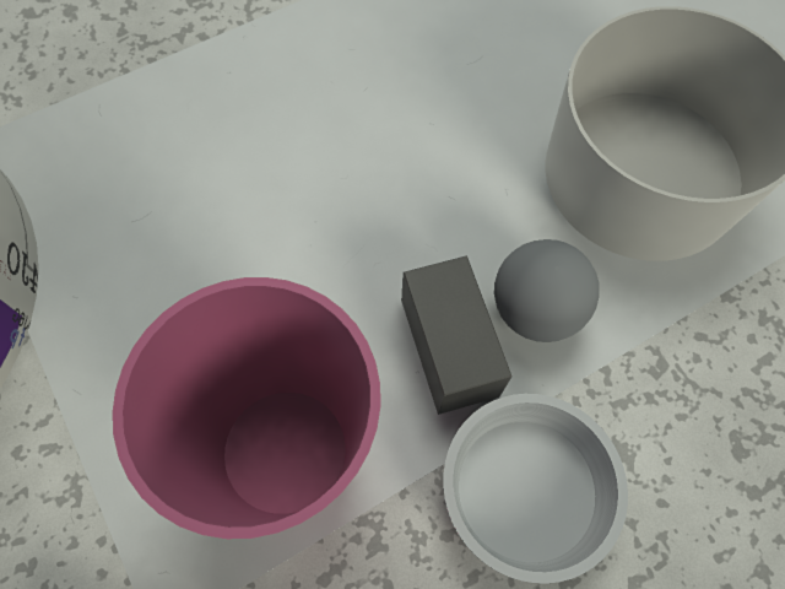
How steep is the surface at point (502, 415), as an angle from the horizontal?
77 degrees
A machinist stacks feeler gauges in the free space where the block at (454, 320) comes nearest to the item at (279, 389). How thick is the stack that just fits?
32mm
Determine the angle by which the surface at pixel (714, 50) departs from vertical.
3 degrees
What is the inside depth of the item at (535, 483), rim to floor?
17mm
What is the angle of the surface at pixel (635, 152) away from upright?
90 degrees
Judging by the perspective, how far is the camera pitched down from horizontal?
67 degrees
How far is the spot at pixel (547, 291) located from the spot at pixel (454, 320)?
38mm
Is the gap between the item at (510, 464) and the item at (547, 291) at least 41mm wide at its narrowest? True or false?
false
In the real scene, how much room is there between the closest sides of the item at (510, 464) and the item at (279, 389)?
33mm
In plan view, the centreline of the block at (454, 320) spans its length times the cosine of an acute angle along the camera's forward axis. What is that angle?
18 degrees
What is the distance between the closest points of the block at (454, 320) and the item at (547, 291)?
7mm
